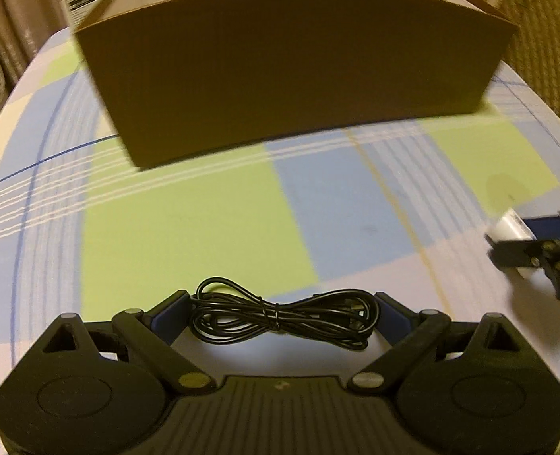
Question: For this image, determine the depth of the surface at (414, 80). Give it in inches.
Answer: approx. 8 in

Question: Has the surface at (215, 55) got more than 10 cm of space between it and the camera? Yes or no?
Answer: yes

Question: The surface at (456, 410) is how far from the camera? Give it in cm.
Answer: approx. 4 cm

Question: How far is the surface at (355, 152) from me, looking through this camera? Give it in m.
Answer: approx. 0.22 m

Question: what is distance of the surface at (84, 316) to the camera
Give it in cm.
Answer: approx. 15 cm

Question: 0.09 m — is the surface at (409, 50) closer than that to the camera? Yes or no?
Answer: no

